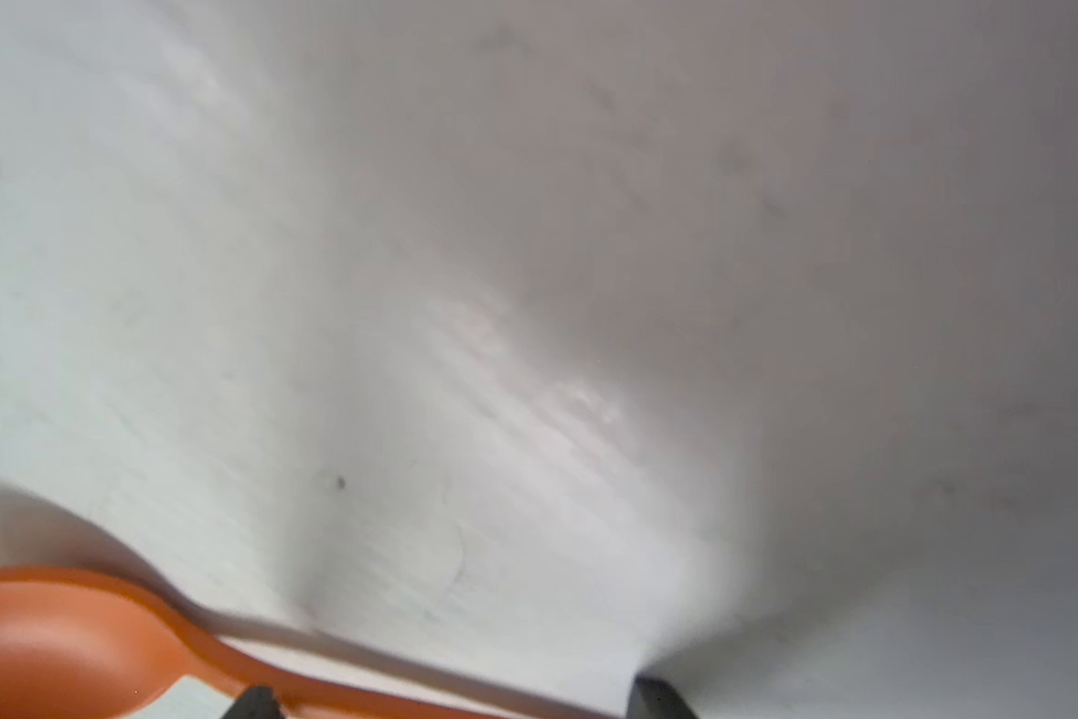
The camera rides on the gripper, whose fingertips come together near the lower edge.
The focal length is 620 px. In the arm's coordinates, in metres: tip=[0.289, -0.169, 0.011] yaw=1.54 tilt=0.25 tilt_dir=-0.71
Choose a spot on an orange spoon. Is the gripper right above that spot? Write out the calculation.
Orange spoon: at (27, 649)
Going straight down, the gripper lands at: (468, 680)
Offset right in the picture ≈ -0.073 m
Offset up in the picture ≈ 0.002 m
Picture right, in the arm's axes = (cos(yaw), sin(yaw)) = (cos(1.54), sin(1.54)) = (0.031, 1.000)
Picture up, in the arm's axes = (-sin(yaw), cos(yaw)) = (-1.000, 0.031)
Move = offset right · picture right + offset up · picture up = -0.073 · (0.031, 1.000) + 0.002 · (-1.000, 0.031) = (-0.004, -0.073) m
New position = tip + move = (0.289, -0.169) + (-0.004, -0.073) = (0.285, -0.242) m
Distance to move = √((-0.004)² + (-0.073)²) = 0.073 m
Lined up (within 0.02 m)? 0.073 ≥ 0.02, so no
